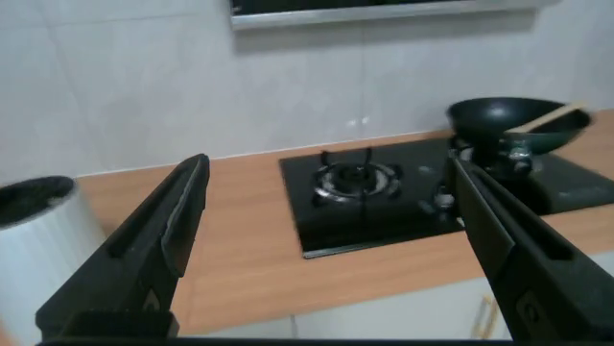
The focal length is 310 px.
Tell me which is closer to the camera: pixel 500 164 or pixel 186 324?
pixel 186 324

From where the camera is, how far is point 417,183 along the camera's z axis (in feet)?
2.55

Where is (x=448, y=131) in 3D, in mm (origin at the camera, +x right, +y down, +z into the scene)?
(480, -132, 1057)

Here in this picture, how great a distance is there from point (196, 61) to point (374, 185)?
56.8cm

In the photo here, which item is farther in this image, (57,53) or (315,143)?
(315,143)

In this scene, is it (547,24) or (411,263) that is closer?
(411,263)

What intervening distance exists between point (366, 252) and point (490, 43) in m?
0.82

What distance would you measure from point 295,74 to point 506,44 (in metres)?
0.68

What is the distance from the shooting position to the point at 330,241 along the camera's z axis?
614 millimetres

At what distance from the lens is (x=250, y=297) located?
1.682ft

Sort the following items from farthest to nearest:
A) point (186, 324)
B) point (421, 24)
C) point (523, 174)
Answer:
point (421, 24) > point (523, 174) > point (186, 324)

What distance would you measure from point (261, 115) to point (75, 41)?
0.49 m

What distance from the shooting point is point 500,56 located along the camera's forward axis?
1.01m

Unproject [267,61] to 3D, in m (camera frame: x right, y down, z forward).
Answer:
(-0.108, -0.301, 0.874)

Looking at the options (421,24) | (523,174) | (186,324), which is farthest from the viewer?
(421,24)

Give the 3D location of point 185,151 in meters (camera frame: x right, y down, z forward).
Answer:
(-0.364, -0.058, 0.948)

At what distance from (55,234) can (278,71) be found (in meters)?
0.65

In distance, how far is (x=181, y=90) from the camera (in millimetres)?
867

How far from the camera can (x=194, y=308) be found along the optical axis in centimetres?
49.9

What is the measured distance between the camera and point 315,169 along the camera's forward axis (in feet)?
2.78

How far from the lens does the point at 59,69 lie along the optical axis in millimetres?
785

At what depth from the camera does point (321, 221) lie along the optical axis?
66.9cm

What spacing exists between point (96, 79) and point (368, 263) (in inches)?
31.95
